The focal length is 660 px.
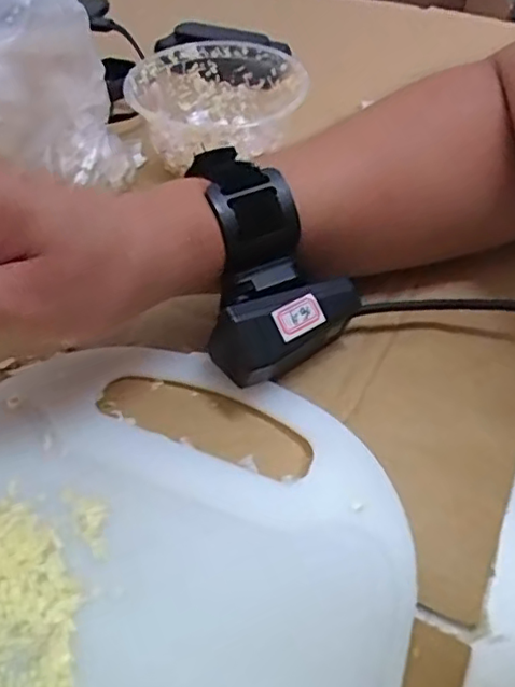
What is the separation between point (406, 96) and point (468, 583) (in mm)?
227

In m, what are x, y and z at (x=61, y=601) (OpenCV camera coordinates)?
(-0.071, 0.092, 0.241)

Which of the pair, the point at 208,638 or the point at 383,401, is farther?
the point at 383,401

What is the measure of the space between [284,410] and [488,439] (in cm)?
8.8

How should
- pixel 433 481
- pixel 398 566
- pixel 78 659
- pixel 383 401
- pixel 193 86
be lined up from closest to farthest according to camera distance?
pixel 78 659 → pixel 398 566 → pixel 433 481 → pixel 383 401 → pixel 193 86

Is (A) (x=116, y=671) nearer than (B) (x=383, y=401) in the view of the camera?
Yes

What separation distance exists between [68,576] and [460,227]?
0.242 meters

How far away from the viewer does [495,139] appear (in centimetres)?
32.0

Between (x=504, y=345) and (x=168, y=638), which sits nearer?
(x=168, y=638)

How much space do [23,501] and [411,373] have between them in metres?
0.183

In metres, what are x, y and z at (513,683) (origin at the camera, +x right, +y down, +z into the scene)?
(0.084, 0.112, 0.236)

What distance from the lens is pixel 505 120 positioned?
0.321 m

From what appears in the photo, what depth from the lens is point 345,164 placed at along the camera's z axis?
31.2cm

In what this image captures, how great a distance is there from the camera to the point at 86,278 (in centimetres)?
24.6

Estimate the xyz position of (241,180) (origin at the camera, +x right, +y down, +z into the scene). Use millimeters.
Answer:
(-7, -71, 285)

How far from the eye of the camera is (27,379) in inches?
12.14

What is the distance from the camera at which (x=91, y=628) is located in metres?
0.237

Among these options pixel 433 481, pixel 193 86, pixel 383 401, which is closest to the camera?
pixel 433 481

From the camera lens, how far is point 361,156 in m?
0.315

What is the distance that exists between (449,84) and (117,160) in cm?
19.6

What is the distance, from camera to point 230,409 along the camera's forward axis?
0.305 metres

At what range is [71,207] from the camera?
238 mm

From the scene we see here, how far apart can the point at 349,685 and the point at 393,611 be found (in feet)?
0.097
